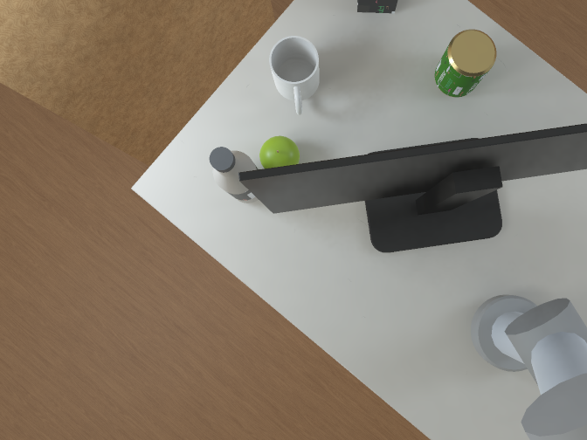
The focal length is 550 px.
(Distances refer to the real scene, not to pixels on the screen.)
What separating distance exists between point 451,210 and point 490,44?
0.264 metres

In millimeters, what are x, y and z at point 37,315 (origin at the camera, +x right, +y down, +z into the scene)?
(-847, 318, 1883)

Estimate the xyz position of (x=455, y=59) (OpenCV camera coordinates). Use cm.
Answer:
(24.4, -24.1, 80.8)

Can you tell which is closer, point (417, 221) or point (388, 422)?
point (417, 221)

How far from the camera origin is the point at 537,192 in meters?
0.892

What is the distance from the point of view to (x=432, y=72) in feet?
3.016

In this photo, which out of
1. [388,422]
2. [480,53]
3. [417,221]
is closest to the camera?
[480,53]

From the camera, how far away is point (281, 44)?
0.859 m

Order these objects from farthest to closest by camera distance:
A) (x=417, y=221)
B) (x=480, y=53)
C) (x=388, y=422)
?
1. (x=388, y=422)
2. (x=417, y=221)
3. (x=480, y=53)

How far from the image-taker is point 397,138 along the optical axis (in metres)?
0.914

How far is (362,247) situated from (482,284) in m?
0.207

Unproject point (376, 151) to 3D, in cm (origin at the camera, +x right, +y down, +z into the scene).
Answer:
(14.0, -11.5, 90.6)

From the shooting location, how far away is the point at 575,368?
516 mm

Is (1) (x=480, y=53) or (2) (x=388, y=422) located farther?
(2) (x=388, y=422)

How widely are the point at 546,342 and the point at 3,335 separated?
1.795m

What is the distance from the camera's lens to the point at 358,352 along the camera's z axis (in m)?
0.888

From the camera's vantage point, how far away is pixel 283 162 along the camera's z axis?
0.866 metres

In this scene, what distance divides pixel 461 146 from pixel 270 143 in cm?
42.6

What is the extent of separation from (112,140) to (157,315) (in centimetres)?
64.5

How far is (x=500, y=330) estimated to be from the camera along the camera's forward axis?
2.628 feet

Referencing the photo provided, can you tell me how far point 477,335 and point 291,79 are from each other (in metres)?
0.519

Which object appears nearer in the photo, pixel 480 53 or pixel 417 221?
pixel 480 53

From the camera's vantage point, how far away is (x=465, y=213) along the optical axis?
886 mm
